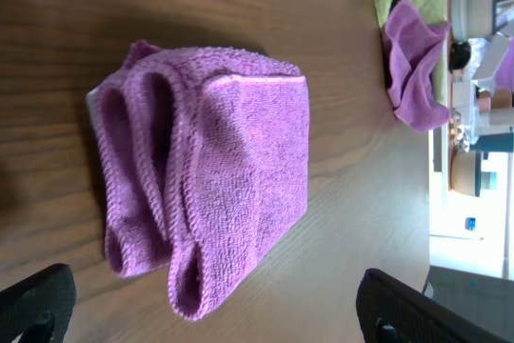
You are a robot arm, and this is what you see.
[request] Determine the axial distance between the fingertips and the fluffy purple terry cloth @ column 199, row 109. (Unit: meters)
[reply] Around 0.043 meters.
